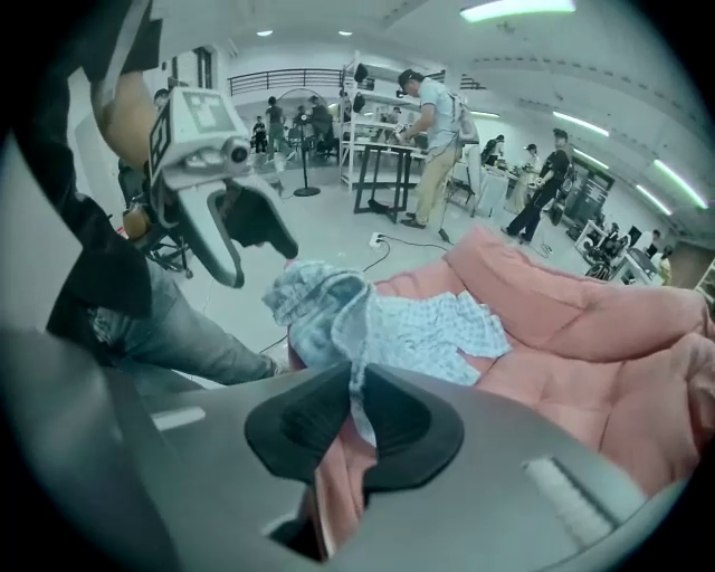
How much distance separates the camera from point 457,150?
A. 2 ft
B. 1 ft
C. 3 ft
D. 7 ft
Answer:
C.
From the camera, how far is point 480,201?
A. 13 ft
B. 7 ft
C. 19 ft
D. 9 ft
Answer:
B.
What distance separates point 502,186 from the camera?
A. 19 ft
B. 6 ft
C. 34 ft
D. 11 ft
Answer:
B.
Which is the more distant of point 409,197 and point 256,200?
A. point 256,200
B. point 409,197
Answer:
B.
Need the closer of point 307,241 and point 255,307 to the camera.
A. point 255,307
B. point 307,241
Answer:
A.
